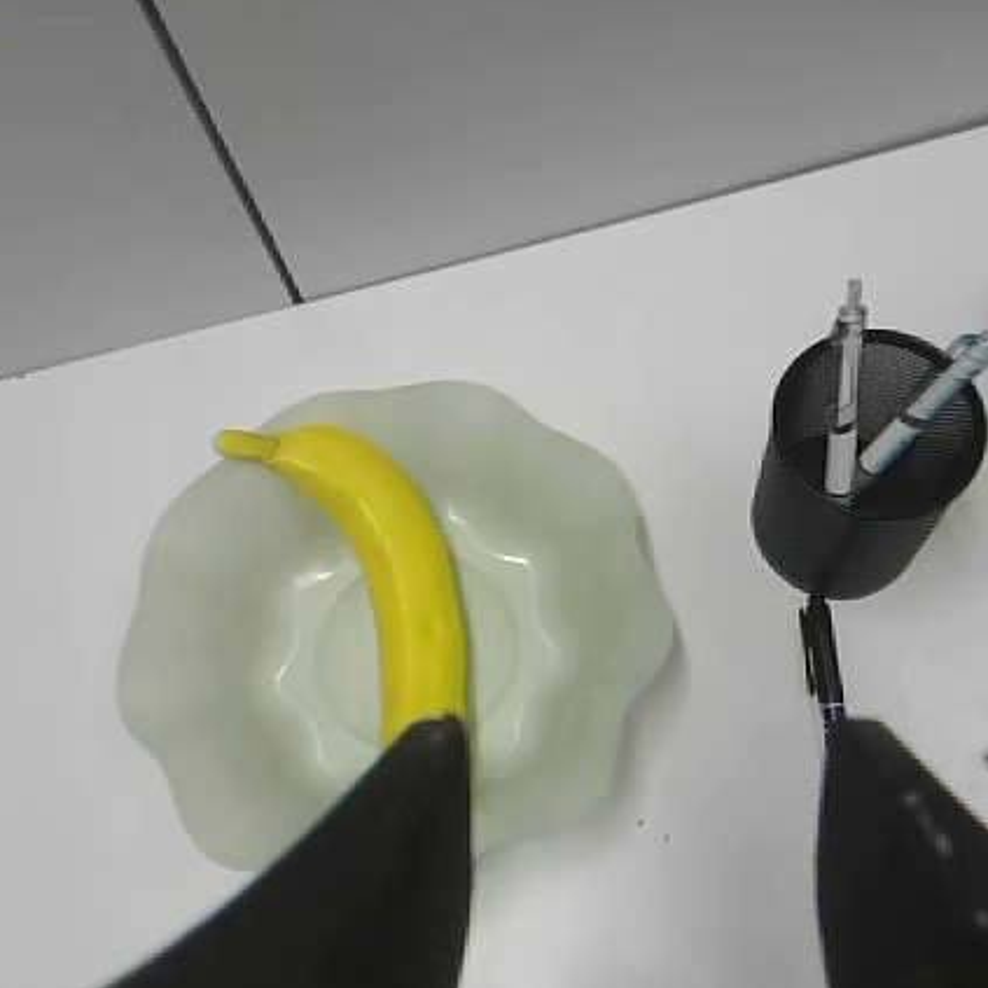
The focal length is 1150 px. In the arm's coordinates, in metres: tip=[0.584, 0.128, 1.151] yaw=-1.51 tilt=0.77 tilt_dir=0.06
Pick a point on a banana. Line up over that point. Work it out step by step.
Banana: pixel (328, 463)
Spot straight below the gripper: (623, 944)
Error right in the picture ≈ -0.127 m
Error up in the picture ≈ 0.186 m
Picture right, in the arm's axes = (cos(yaw), sin(yaw)) = (cos(-1.51), sin(-1.51)) = (0.061, -0.998)
Picture up, in the arm's axes = (-sin(yaw), cos(yaw)) = (0.998, 0.061)
Move = error right × picture right + error up × picture up = -0.127 × (0.061, -0.998) + 0.186 × (0.998, 0.061) = (0.178, 0.138) m
New position = tip + move = (0.584, 0.128) + (0.178, 0.138) = (0.762, 0.266) m
Distance to move = √(0.178² + 0.138²) = 0.225 m
Lined up before the move (within 0.02 m)? 0.225 ≥ 0.02, so no
